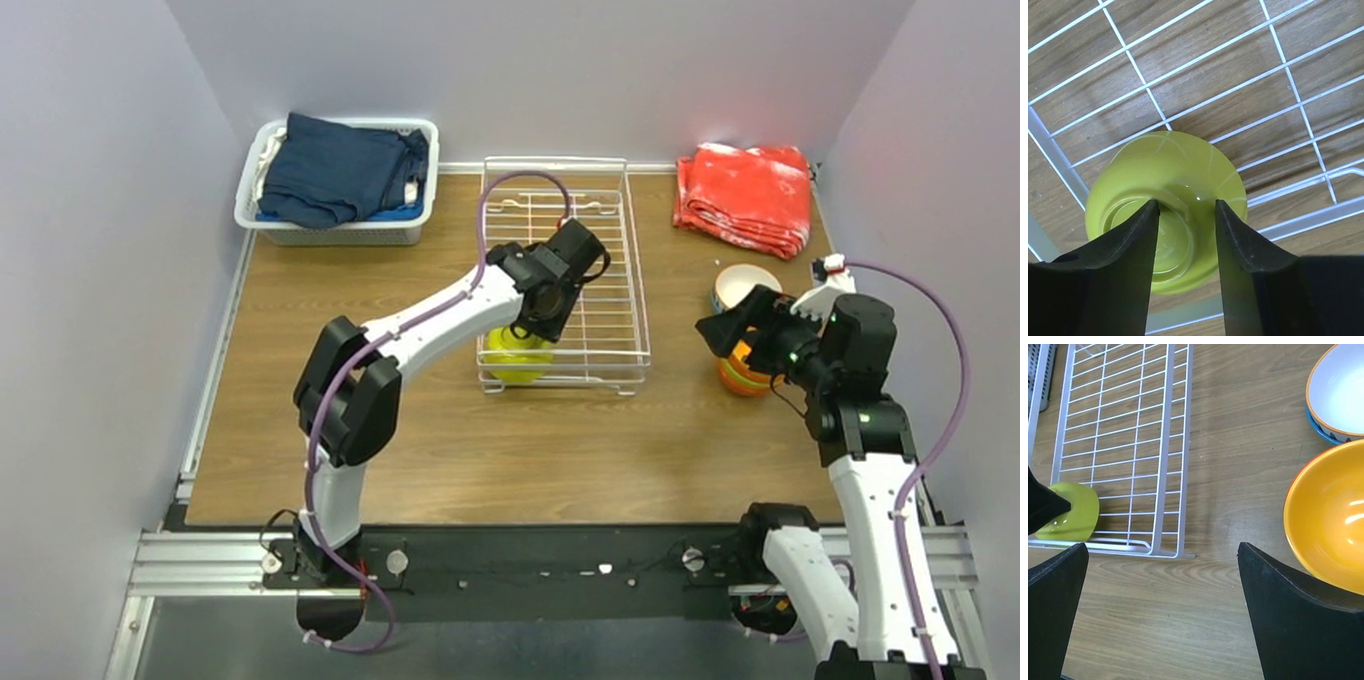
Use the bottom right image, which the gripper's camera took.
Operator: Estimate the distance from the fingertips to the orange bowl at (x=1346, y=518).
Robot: 16.4cm.
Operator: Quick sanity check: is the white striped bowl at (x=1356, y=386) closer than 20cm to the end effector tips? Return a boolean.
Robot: False
